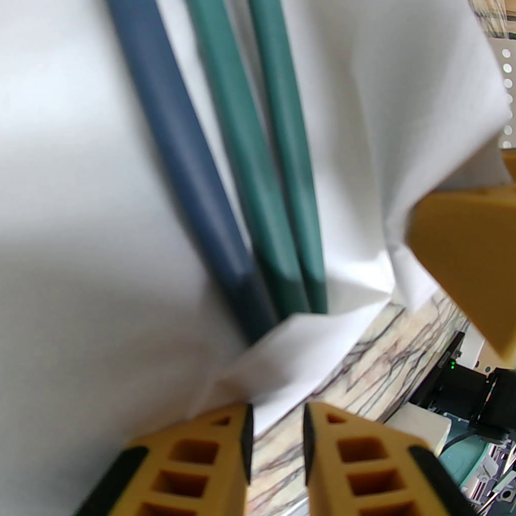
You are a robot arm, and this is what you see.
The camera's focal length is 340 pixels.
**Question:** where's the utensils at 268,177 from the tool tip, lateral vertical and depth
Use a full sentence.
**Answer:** The fingertips will meet the utensils at 268,177 after a gripper-frame move of 0.1 inches to the right, 2.5 inches up and 0.3 inches forward.

